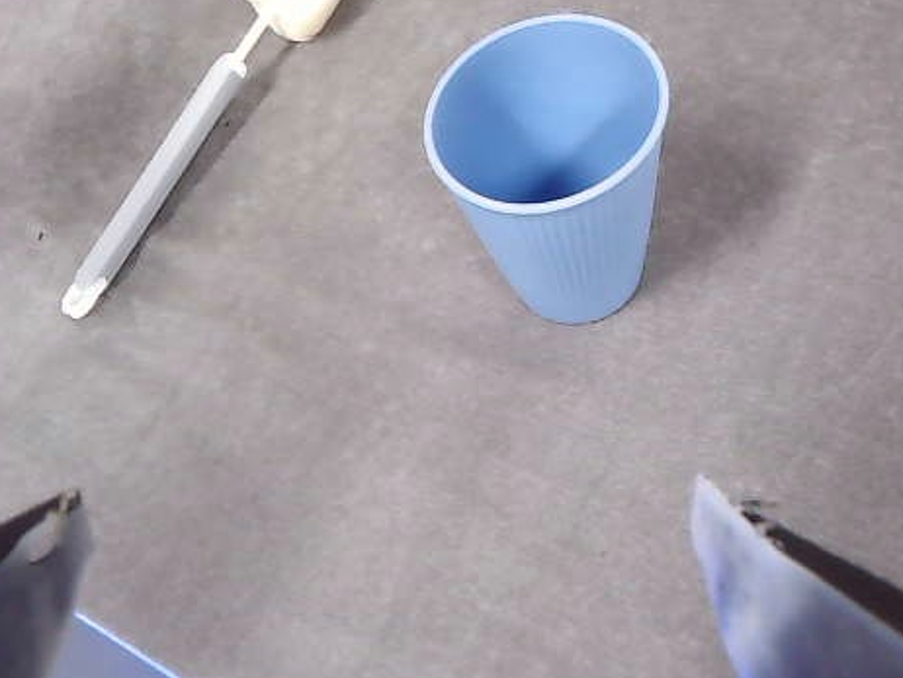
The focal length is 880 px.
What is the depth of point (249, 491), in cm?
38.7
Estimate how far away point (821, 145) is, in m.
0.379
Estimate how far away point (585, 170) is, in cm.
36.9
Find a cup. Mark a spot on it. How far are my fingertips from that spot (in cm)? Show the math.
Where the fingertips would meet: pixel (399, 515), depth ≈ 13.4 cm
Cup: pixel (548, 114), depth ≈ 34.4 cm
Forward = object depth − fingertip depth = 34.4 − 13.4 = 21.0 cm
Right of the fingertips ≈ 5.8 cm
Down from the fingertips ≈ -11.6 cm
Total distance = √(forward² + right² + down²) = √(21.0² + 5.8² + (-11.6)²) = 24.7 cm
